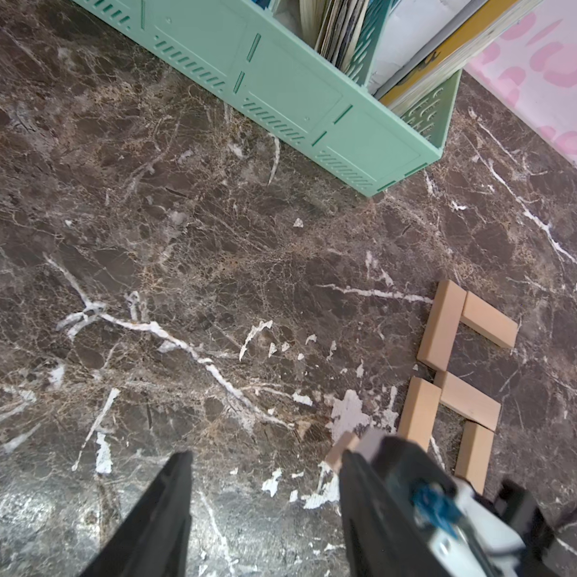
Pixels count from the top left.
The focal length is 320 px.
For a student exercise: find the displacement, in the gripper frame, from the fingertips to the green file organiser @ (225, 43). Left: 0.031 m / up: 0.130 m / forward: 0.222 m
